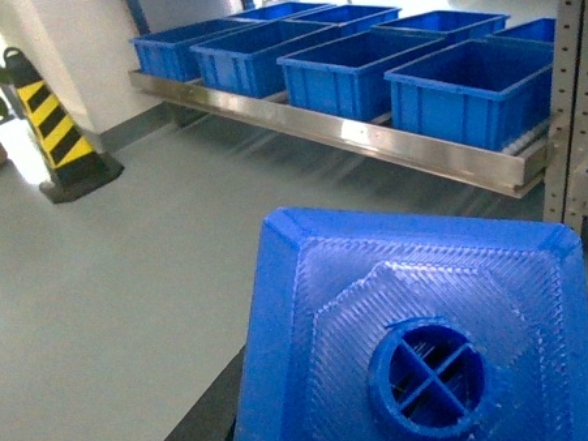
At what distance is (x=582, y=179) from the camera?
111.1cm

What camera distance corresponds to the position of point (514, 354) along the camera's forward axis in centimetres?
6.4

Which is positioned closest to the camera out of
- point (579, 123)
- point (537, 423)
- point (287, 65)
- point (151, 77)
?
point (537, 423)

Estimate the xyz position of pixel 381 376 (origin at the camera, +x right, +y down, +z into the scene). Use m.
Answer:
(0.011, 0.019, 0.064)

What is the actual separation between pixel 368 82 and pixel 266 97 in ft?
1.61

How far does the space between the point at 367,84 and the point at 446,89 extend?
31.6 centimetres

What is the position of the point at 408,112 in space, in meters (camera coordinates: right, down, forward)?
(0.319, -0.300, 1.436)

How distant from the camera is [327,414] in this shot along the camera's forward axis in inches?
2.54

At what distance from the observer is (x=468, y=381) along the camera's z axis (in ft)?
0.21

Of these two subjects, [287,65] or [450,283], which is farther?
[287,65]

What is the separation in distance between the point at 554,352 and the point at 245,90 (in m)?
1.95

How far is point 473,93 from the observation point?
1.23 meters

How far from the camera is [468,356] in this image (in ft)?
0.21

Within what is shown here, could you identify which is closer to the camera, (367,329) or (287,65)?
(367,329)

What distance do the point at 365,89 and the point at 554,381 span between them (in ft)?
5.08

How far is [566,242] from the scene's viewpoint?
6.7cm

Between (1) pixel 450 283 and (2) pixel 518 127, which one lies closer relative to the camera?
(1) pixel 450 283

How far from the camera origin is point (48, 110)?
2.32 meters

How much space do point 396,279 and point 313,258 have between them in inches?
0.44

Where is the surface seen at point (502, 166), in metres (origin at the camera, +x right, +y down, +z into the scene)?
(0.511, -0.133, 1.242)

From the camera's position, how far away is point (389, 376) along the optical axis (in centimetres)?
6.4

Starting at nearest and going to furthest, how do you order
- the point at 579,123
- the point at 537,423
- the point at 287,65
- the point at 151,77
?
the point at 537,423 < the point at 579,123 < the point at 287,65 < the point at 151,77

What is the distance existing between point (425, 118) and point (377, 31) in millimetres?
722
